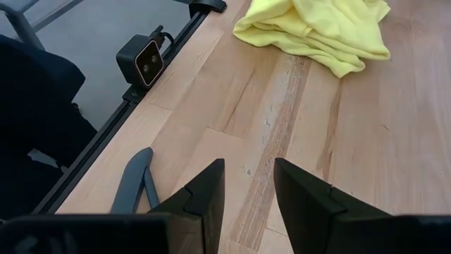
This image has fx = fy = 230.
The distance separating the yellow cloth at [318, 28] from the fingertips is 29 cm.
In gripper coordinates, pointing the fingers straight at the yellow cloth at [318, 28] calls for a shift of 12 cm to the right and 8 cm up.
